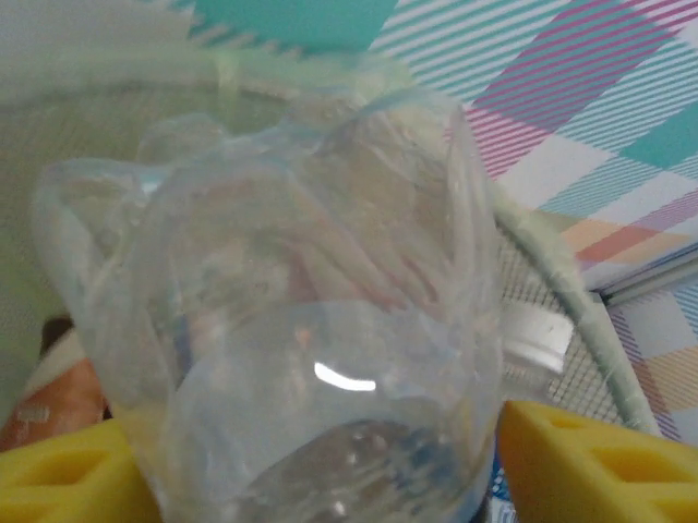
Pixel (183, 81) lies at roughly 5 inches from the camera.
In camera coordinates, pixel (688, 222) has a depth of 22 inches.
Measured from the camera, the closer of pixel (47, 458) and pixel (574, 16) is pixel (47, 458).
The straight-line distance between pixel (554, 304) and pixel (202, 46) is 8 inches.
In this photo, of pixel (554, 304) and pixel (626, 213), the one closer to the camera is pixel (554, 304).
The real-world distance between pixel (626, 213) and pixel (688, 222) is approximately 6 inches.
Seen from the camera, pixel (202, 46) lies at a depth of 8 inches.
